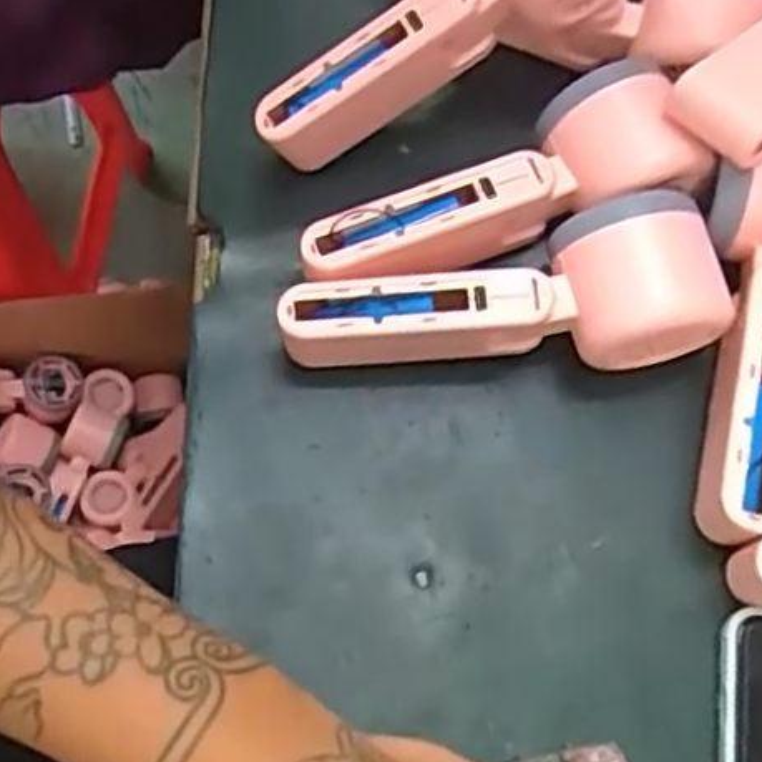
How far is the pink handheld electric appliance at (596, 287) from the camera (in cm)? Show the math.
Endpoints: (299, 363), (714, 249)
Real span ≈ 16.6 cm
Span in the image = √((714 - 299)² + (363 - 249)²) = 430 px
Focal length ≈ 1060 px
Distance = focal length × real span / span in the image = 1060 × 16.6 / 430 = 40.9 cm
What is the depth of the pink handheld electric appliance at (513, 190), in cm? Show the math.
Endpoints: (305, 274), (697, 140)
Real span ≈ 16.8 cm
Span in the image = √((697 - 305)² + (274 - 140)²) = 414 px
Distance = focal length × real span / span in the image = 1060 × 16.8 / 414 = 43.0 cm
